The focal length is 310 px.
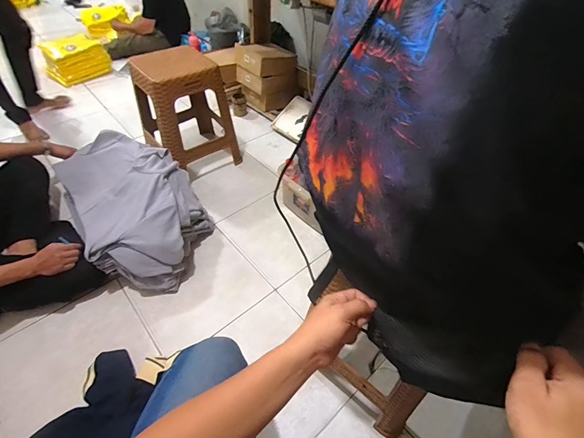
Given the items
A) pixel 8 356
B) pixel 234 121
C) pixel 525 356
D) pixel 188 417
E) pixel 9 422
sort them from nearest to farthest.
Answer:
1. pixel 525 356
2. pixel 188 417
3. pixel 9 422
4. pixel 8 356
5. pixel 234 121

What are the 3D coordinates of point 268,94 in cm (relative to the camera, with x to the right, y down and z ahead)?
(-13.5, -72.3, 181.2)

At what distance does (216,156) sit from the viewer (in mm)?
1494

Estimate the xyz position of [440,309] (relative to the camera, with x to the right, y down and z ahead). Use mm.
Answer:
(184, 113, 387)

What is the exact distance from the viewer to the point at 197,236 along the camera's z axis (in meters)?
1.199

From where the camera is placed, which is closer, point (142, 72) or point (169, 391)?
point (169, 391)

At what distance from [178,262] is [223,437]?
0.740 metres

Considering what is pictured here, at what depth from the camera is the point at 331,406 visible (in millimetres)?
846

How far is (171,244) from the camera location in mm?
1009

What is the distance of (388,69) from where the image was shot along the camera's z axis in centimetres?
26.7

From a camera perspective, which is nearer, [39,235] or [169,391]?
[169,391]

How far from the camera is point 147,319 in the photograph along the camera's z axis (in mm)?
1002

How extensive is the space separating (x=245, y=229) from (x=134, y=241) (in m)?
0.420

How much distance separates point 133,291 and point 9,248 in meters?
0.511

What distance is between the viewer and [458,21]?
20.6 cm

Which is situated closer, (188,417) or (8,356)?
(188,417)

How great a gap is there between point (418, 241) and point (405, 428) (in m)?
0.685

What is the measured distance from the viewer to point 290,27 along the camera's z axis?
6.598 ft

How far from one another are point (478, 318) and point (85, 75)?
9.119 ft

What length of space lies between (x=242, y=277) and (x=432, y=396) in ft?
2.215

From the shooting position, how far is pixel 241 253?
1173 mm

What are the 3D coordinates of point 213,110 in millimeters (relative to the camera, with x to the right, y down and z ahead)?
(-414, -570, 1633)

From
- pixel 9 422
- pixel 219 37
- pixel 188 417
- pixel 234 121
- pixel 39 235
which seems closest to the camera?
pixel 188 417
